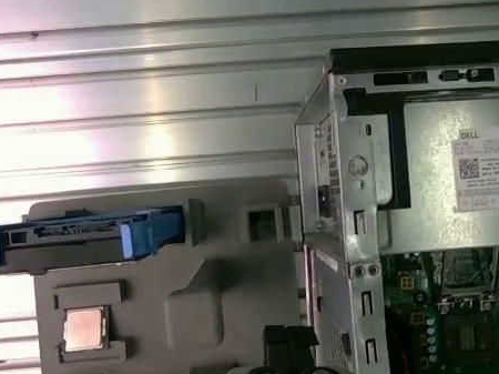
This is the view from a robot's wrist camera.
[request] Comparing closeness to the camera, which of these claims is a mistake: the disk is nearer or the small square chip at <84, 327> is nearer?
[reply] the small square chip is nearer
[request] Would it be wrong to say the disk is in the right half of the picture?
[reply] yes
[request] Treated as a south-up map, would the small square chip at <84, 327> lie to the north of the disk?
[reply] yes
